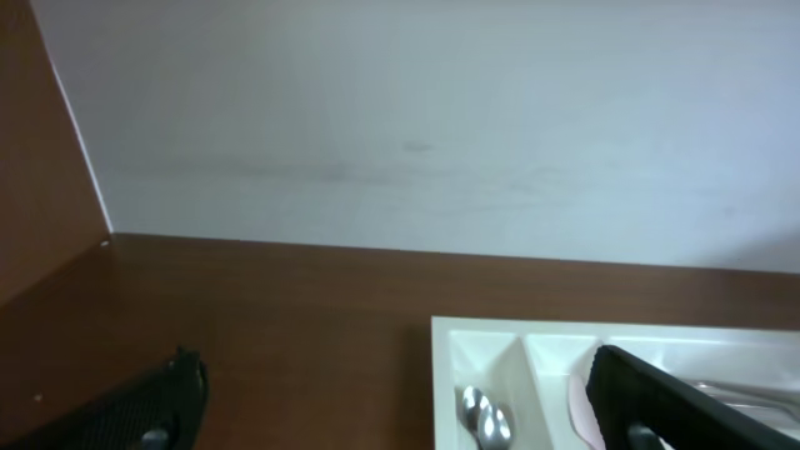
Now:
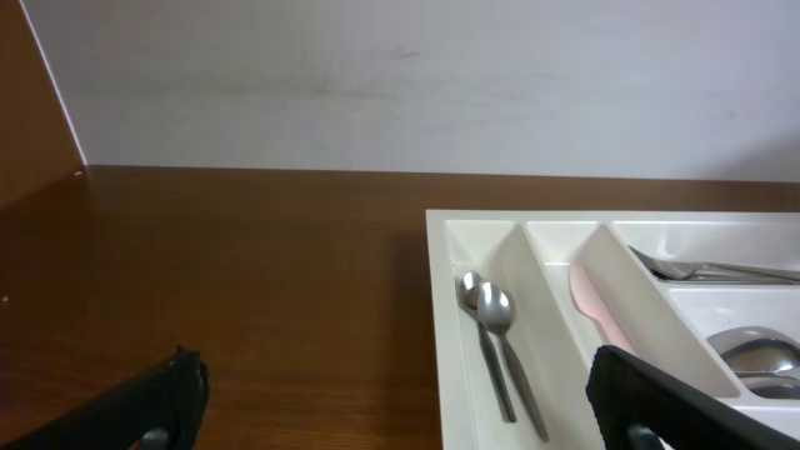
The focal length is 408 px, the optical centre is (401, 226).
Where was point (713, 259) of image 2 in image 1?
[710, 374]
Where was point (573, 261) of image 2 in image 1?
[572, 372]
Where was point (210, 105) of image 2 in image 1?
[231, 184]
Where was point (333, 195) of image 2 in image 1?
[344, 277]
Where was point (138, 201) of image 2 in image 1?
[160, 279]
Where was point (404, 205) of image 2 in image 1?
[414, 292]
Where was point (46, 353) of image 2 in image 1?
out of view
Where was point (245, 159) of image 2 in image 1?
[262, 232]
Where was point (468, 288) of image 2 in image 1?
[469, 406]
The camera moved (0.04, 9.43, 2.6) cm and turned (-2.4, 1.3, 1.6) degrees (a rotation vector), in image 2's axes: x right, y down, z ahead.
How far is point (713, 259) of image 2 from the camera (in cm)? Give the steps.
Same point in image 1: (710, 374)
Lens distortion: small
With the camera's turn undone = (710, 374) rotated by (2.4, -1.3, -1.6) degrees = (695, 344)
Shift in y = 344 - 259 = 85 px
Pixels from centre = 344 - 226 = 118 px
Depth = (focal length × move down - pixels from centre × move ahead) / shift = (408 × 9.43 - 118 × 2.6) / 85 = (3847.44 - 306.8) / 85 = 3540.64 / 85 = 41.7 cm
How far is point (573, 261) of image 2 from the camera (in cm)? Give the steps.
Same point in image 1: (572, 372)
Lens distortion: small
With the camera's turn undone = (572, 372) rotated by (2.4, -1.3, -1.6) degrees = (563, 347)
Shift in y = 347 - 261 = 86 px
Pixels from centre = 347 - 226 = 121 px
Depth = (focal length × move down - pixels from centre × move ahead) / shift = (408 × 9.43 - 121 × 2.6) / 86 = (3847.44 - 314.6) / 86 = 3532.84 / 86 = 41.1 cm
